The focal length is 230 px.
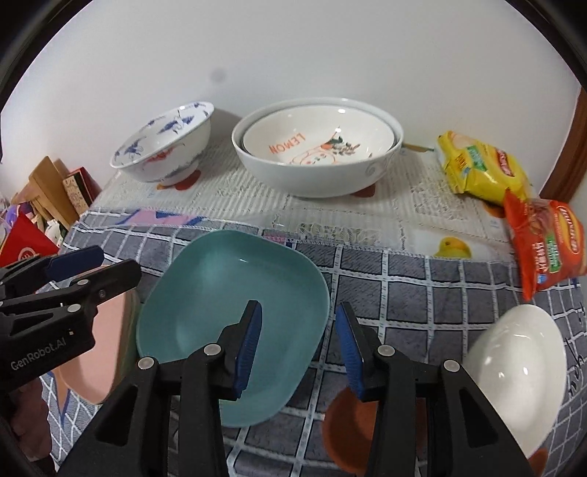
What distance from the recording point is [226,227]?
217mm

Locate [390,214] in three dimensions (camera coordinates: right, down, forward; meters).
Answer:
(0.099, -0.038, 0.226)

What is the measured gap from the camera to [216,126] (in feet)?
1.125

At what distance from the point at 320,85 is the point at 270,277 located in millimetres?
285

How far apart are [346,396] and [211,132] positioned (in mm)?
431

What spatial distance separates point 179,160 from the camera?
0.249 meters

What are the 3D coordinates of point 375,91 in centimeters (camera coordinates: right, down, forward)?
(11.5, -23.5, 26.0)

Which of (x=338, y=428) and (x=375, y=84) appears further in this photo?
(x=375, y=84)

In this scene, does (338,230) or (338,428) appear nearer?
(338,428)

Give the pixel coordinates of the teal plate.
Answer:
(235, 315)

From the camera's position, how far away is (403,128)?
0.297m

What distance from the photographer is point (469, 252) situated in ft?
0.594

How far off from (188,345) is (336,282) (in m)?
0.136

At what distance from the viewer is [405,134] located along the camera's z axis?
0.998 feet

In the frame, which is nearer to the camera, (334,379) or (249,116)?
(334,379)

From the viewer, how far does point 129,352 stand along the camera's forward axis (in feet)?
0.444

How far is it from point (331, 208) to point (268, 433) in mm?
214

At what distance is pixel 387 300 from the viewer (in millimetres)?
170
